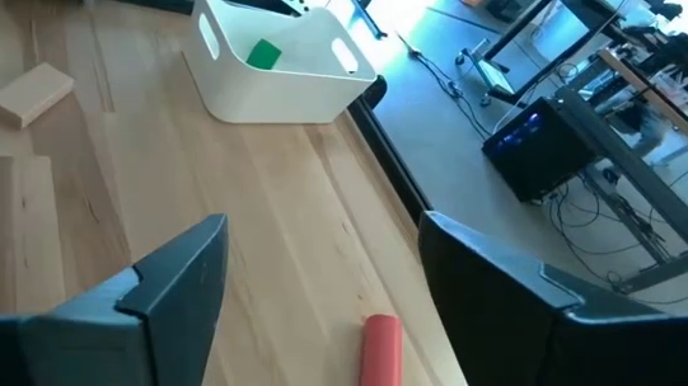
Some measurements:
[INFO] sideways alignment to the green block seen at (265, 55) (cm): 4.2 left
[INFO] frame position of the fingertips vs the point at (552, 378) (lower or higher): higher
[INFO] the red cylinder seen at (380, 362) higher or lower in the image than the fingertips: lower
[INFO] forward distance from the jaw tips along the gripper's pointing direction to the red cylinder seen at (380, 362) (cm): 14.8
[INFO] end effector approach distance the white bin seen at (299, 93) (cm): 34.1
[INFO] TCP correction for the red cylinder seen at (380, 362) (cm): 5.9 right / 20.5 down
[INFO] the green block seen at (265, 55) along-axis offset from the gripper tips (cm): 42.3
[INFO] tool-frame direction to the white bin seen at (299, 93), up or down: down
